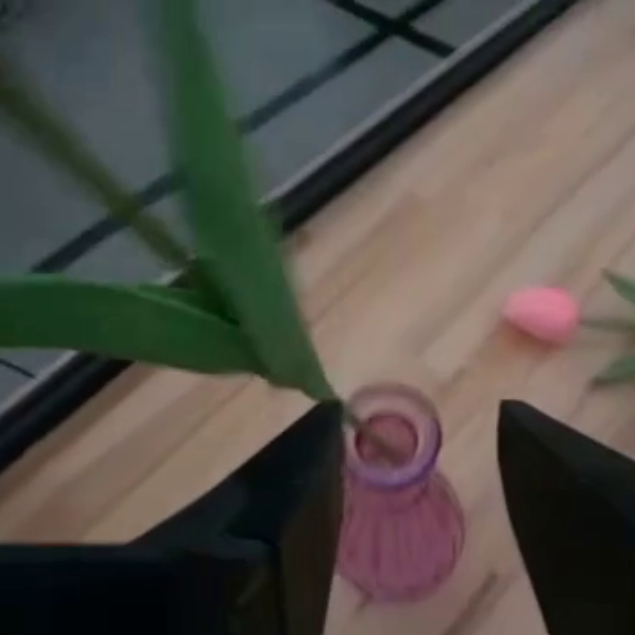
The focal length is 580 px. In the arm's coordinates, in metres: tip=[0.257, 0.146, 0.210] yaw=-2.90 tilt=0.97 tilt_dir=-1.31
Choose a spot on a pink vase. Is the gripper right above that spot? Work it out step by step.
Pink vase: pixel (418, 563)
Where the gripper would land: (408, 623)
Gap right in the picture ≈ 0.005 m
Gap up in the picture ≈ 0.024 m
Picture right, in the arm's axes = (cos(yaw), sin(yaw)) = (cos(-2.90), sin(-2.90)) = (-0.971, -0.239)
Picture up, in the arm's axes = (-sin(yaw), cos(yaw)) = (0.239, -0.971)
Move = gap right * picture right + gap up * picture up = 0.005 * (-0.971, -0.239) + 0.024 * (0.239, -0.971) = (0.001, -0.024) m
New position = tip + move = (0.257, 0.146) + (0.001, -0.024) = (0.258, 0.122) m
Distance to move = sqrt(0.001^2 + (-0.024)^2) = 0.024 m
Lined up (within 0.02 m)? 0.024 >= 0.02, so no
